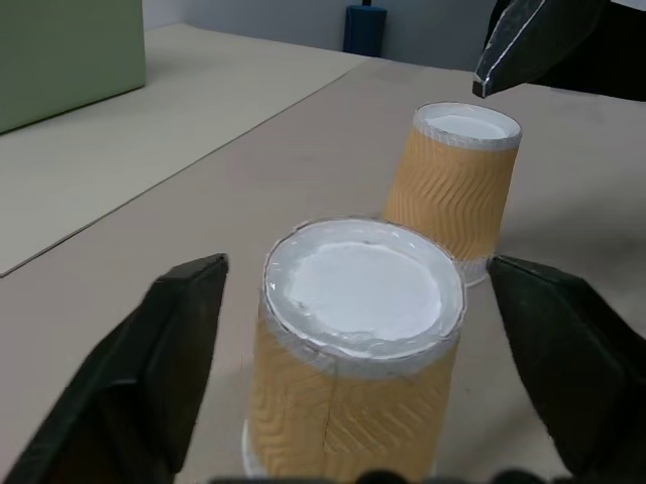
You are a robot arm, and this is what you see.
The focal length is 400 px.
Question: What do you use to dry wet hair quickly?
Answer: A hair dryer.

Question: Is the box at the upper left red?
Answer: No, it's green.

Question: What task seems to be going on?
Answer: Grasping a paper cup.

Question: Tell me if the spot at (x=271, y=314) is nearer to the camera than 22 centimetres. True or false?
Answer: true

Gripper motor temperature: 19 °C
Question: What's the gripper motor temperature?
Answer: The gripper motor is at 19 °C.

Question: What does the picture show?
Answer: Two upside-down paper cups with ridged brown sleeves stand on a pale surface, with dark gripper fingers on either side of the nearer one.

